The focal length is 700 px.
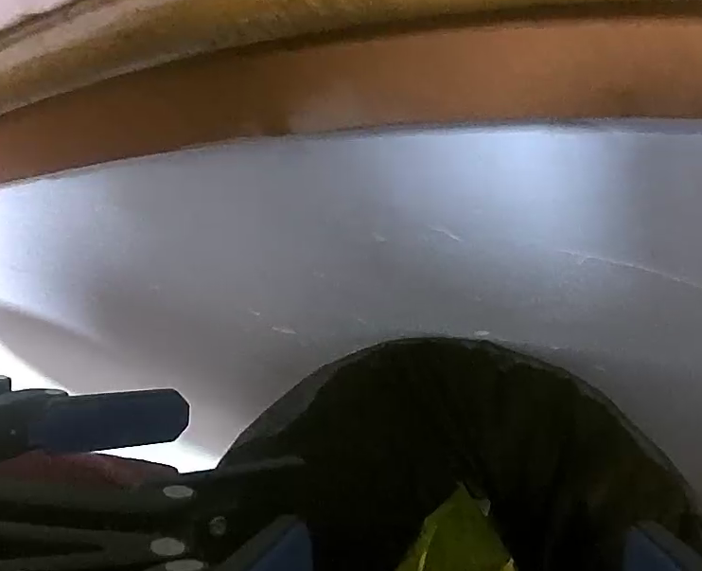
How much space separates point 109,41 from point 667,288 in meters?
0.206

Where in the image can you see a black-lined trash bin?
[445,409]

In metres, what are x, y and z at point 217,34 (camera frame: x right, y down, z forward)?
(-0.032, -0.058, 0.155)

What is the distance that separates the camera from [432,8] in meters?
0.134

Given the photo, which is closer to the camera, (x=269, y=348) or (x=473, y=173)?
(x=473, y=173)

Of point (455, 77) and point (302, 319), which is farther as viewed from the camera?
point (302, 319)

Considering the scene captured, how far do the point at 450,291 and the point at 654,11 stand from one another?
179 millimetres

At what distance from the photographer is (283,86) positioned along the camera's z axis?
18.3 cm

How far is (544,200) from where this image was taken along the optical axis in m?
0.227

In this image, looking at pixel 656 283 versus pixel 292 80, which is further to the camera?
pixel 656 283

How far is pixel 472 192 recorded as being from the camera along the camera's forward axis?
23.6cm

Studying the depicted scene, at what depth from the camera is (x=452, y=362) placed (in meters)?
0.316

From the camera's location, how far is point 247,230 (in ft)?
0.978

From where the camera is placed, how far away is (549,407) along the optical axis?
0.294 meters

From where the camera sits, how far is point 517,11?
0.137m

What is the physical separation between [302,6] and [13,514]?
126mm

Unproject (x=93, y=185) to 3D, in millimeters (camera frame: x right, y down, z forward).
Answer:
(-117, -46, 301)

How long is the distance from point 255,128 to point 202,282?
160 millimetres
